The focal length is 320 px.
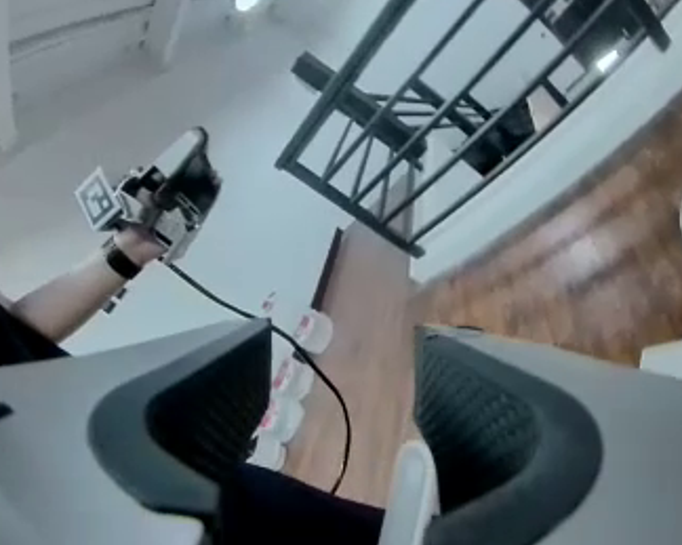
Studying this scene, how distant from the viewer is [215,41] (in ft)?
10.728

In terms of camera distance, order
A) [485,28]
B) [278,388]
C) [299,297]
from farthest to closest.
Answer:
[485,28] > [299,297] > [278,388]

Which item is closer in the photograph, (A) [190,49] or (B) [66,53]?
(B) [66,53]

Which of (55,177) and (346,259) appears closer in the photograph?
(55,177)

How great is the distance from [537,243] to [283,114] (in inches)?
130.71

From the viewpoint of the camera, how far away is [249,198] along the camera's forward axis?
9.095 feet

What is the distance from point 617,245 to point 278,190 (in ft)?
9.033

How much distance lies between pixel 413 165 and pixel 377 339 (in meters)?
1.171

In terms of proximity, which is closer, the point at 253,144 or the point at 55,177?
the point at 55,177

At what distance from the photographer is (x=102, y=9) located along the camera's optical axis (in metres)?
1.628

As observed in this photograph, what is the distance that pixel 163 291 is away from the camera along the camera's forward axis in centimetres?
210.7

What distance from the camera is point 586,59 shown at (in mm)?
4082

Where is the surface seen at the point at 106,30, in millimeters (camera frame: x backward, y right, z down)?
(-1857, -2142, -1963)

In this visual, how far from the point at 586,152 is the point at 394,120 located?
142.6 centimetres

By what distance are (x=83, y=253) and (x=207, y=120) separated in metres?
1.747

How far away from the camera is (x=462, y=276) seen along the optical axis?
56.13 inches

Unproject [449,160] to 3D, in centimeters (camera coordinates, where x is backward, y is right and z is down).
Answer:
(-116.5, 43.6, -42.4)

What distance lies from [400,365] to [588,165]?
1.165 m

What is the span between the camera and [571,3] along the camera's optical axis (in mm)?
3686

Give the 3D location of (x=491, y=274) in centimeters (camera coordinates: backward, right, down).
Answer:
(-126.8, 61.5, 3.1)

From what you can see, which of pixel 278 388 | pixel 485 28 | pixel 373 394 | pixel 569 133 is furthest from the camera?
pixel 485 28

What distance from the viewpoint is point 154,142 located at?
236.2 centimetres

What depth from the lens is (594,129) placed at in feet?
3.009
